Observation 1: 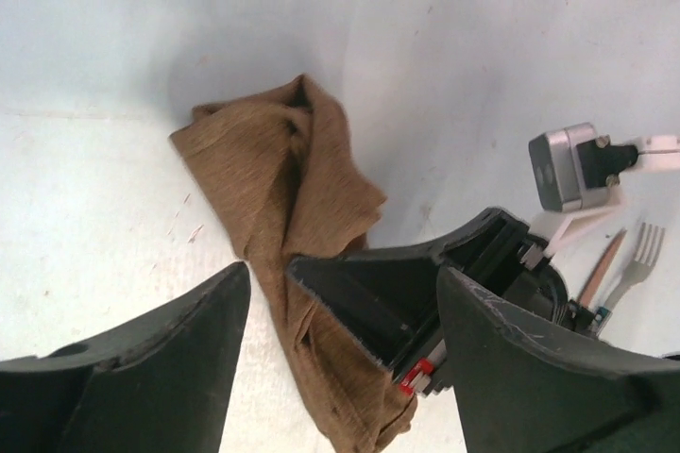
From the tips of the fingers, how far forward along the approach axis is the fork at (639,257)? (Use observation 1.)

Approximately 169 mm.

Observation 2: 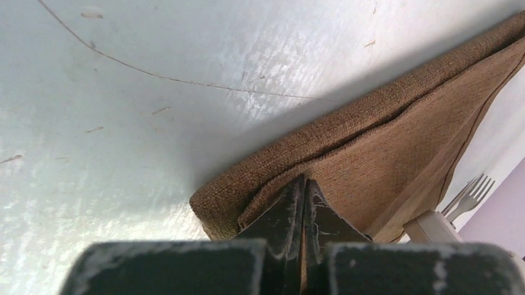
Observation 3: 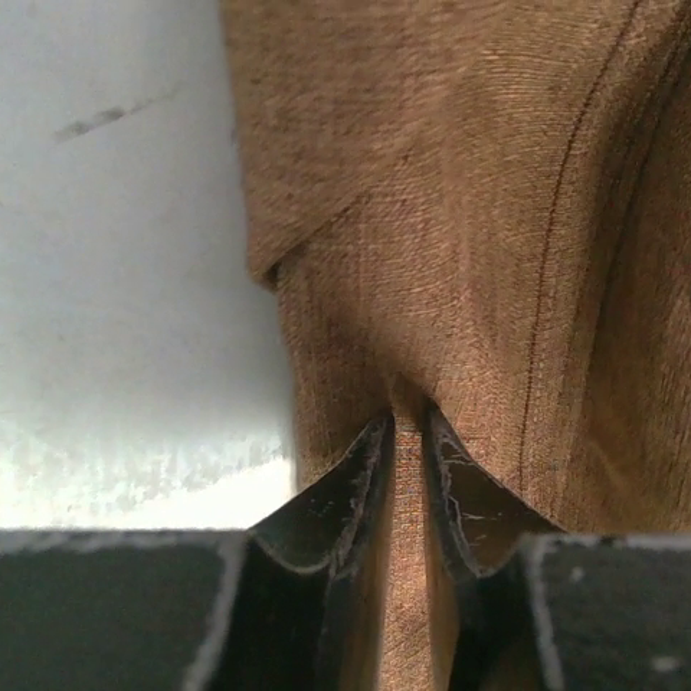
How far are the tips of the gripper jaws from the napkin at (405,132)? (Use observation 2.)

Approximately 63 mm.

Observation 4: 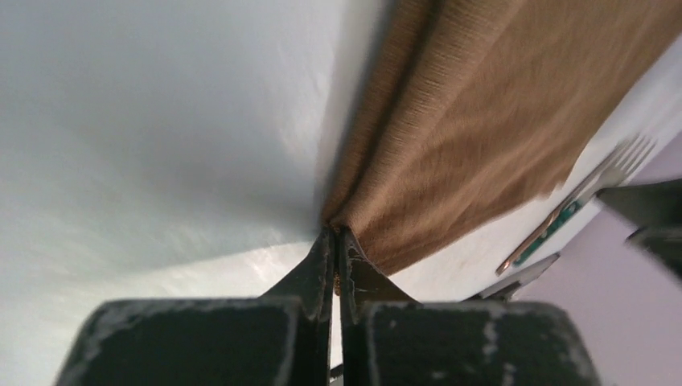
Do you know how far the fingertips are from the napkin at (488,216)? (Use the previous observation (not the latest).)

Approximately 53 mm.

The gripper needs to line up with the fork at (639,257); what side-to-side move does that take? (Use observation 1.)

Right: 317 mm.

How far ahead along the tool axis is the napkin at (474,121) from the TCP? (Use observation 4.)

Approximately 41 mm.

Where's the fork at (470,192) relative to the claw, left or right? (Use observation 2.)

Right.

